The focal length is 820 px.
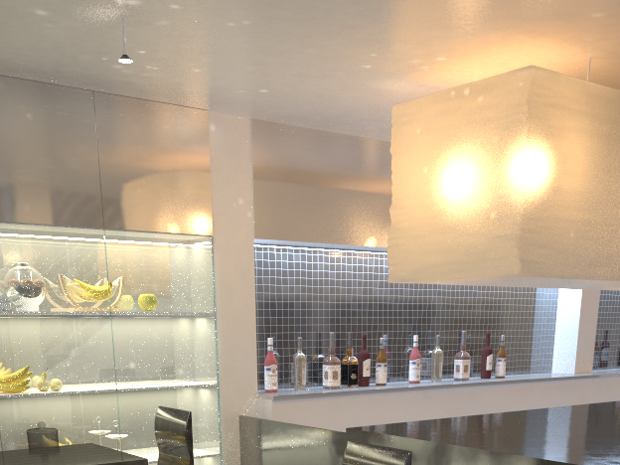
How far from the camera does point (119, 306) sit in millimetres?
2480

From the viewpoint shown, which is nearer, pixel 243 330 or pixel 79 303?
pixel 79 303

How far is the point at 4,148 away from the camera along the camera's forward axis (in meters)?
2.35

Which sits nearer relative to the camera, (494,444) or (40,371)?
(494,444)

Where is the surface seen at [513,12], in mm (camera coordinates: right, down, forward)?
(400, -393, 1920)

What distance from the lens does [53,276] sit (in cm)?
238

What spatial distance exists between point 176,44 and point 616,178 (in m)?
1.07

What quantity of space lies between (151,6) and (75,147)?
67cm

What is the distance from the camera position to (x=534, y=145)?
202 centimetres

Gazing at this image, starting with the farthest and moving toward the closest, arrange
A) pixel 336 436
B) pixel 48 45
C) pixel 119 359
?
pixel 119 359
pixel 336 436
pixel 48 45

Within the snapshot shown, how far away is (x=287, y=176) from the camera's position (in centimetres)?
288

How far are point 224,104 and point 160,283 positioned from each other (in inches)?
20.2

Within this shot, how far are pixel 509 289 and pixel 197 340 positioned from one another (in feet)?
5.29

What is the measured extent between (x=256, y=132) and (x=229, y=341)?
24.1 inches

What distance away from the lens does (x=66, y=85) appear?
2467mm

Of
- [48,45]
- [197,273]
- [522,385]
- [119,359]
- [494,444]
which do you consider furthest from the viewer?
[522,385]

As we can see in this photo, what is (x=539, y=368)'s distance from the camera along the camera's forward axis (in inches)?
150

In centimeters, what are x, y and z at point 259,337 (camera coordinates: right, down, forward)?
(-17, 33, 292)

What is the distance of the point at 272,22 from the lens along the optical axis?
198 cm

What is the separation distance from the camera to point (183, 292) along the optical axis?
2.61 metres

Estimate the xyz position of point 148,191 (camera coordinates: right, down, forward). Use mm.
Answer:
(-455, -101, 2577)

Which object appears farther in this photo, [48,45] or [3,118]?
[3,118]

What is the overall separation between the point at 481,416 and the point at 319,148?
101 cm
